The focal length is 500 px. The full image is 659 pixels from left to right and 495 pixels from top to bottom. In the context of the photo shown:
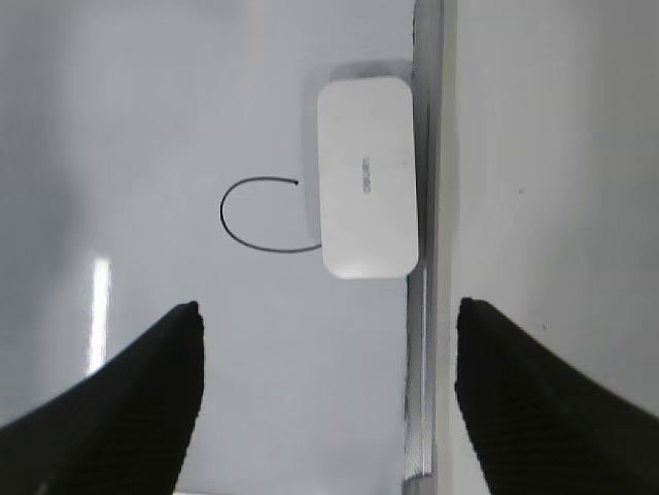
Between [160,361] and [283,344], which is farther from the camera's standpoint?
[283,344]

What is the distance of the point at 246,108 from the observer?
1.184 feet

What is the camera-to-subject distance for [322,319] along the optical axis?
34.9 centimetres

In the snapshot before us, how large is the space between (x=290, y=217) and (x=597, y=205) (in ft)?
0.675

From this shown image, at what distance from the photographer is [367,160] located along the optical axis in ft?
1.039

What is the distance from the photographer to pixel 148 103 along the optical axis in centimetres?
37.1

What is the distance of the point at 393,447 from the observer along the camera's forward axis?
34.0 centimetres

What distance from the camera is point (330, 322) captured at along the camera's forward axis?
348 millimetres

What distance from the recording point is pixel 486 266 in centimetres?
34.5

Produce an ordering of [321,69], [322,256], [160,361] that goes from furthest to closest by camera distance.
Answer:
[321,69]
[322,256]
[160,361]

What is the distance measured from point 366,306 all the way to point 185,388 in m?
0.244

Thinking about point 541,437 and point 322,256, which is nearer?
point 541,437

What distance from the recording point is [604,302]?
335 millimetres

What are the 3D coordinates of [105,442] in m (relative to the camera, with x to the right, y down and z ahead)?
(-0.032, 0.031, 0.073)

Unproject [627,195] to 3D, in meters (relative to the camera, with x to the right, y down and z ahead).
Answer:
(0.194, -0.022, 0.335)

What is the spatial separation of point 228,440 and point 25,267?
0.199 m

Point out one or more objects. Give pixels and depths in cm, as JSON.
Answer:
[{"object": "eraser", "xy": [368, 175], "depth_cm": 31.6}]

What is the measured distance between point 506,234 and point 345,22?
7.22 inches
